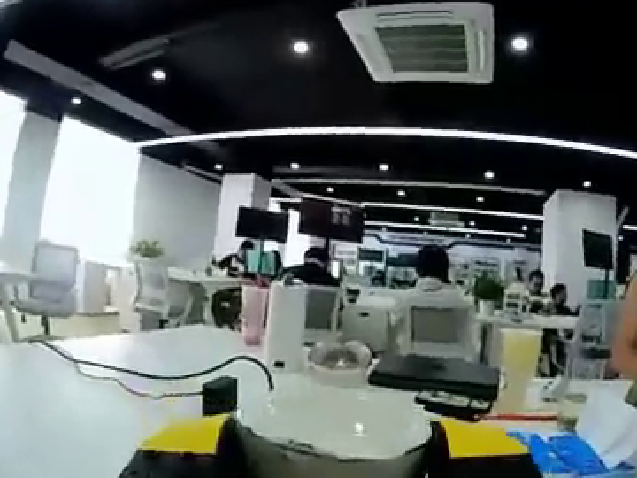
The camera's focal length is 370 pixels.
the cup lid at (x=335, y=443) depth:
8.3 centimeters
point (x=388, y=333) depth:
260.3 centimeters
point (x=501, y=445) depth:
7.9 centimeters
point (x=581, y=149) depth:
386.4 centimeters
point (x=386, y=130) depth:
426.1 centimeters
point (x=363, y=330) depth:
267.5 centimeters
